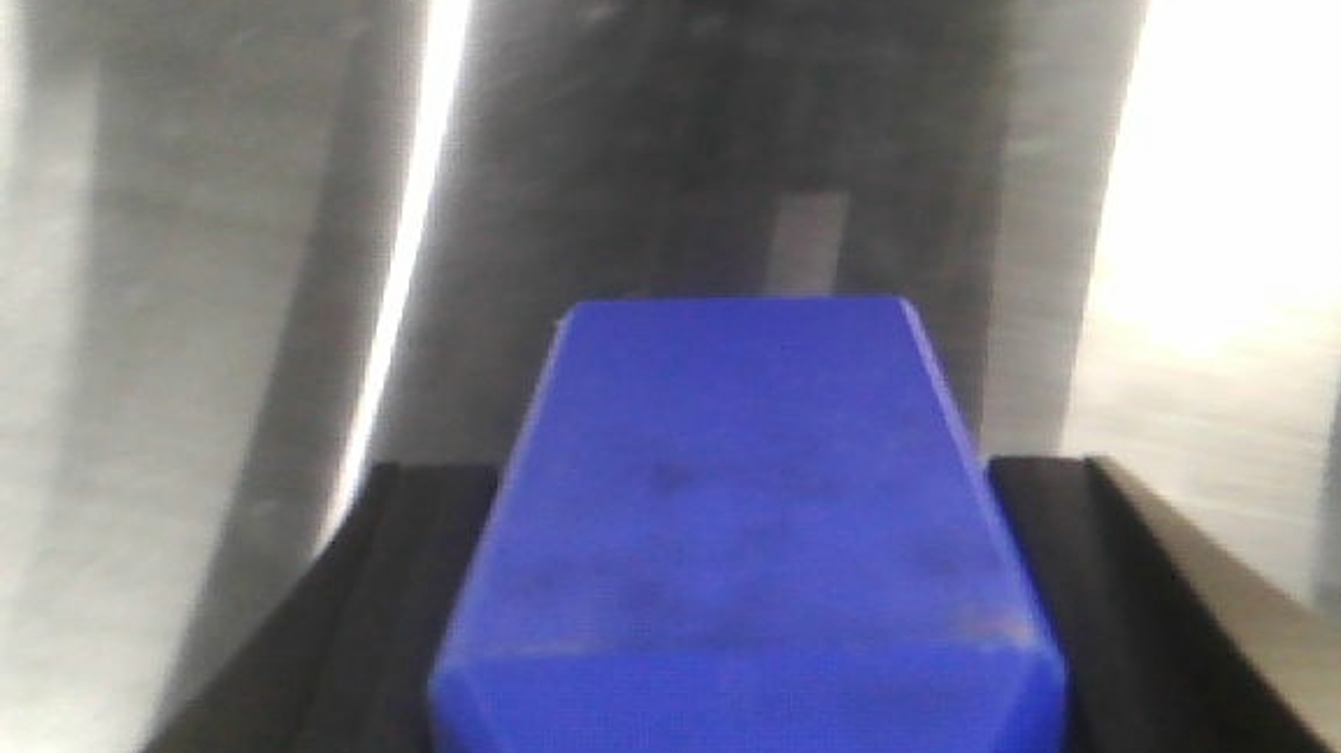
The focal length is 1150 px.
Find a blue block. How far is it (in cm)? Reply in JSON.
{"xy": [747, 607], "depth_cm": 7.7}
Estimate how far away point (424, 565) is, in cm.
9.2
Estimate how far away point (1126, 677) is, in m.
0.081
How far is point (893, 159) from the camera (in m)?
0.228
